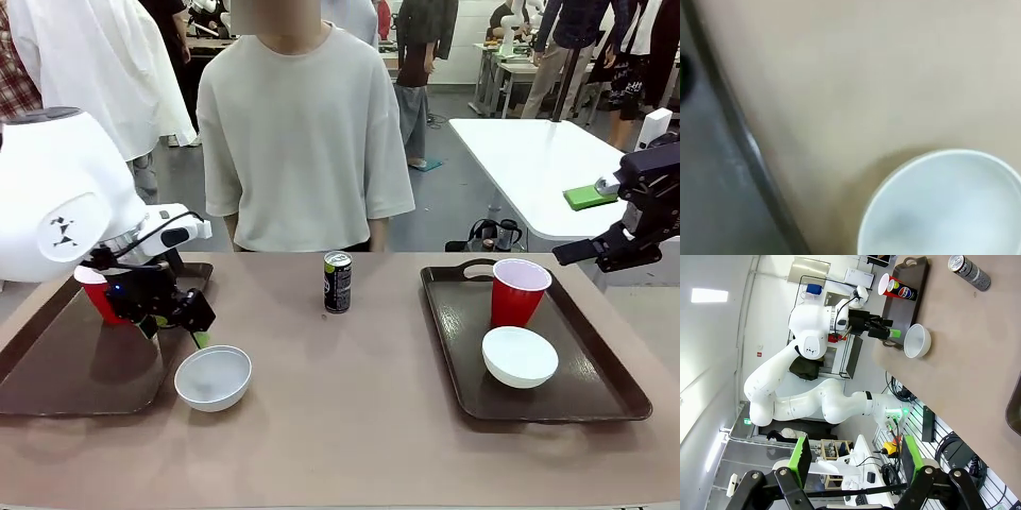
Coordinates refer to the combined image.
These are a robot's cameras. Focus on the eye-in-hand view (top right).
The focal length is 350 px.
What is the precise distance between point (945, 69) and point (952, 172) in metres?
0.070

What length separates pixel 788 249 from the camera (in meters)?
0.229

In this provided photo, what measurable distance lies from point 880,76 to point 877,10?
4.5 centimetres

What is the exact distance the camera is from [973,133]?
0.771ft

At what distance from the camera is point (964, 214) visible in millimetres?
229

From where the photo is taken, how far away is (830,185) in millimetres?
231

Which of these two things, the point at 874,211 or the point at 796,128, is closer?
the point at 874,211

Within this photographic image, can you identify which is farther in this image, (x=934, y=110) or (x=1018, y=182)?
(x=934, y=110)

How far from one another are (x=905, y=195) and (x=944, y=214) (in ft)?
0.106

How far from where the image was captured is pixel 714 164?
0.221 metres

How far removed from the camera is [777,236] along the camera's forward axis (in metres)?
0.228

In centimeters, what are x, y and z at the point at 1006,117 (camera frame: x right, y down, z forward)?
(11.3, -0.9, 23.6)

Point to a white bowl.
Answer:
(948, 231)

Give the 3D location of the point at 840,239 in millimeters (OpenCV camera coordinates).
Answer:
(-7, 78, 235)

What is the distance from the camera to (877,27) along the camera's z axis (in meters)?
0.226

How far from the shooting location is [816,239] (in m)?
0.234

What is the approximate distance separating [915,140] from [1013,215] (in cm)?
8.4
